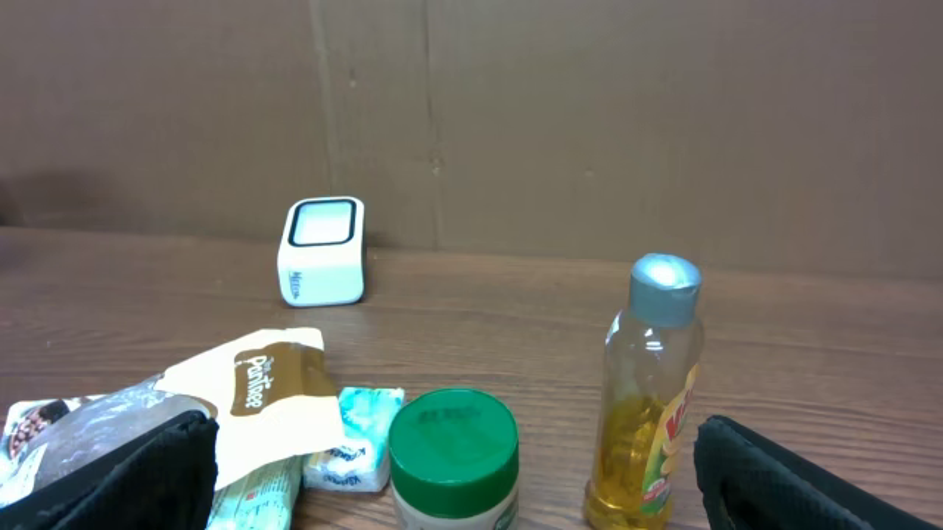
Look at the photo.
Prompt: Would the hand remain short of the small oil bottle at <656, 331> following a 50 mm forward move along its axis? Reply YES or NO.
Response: YES

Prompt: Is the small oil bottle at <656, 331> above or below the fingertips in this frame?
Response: Above

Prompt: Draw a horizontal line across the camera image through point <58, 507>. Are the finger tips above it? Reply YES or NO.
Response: YES

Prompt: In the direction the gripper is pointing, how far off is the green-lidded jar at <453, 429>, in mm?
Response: 108 mm

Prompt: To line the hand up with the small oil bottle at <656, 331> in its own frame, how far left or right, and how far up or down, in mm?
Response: Right 87 mm, down 50 mm

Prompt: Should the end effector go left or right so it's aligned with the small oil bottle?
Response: Right

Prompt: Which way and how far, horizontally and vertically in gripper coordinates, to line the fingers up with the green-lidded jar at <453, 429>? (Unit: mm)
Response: Left 8 mm, down 101 mm

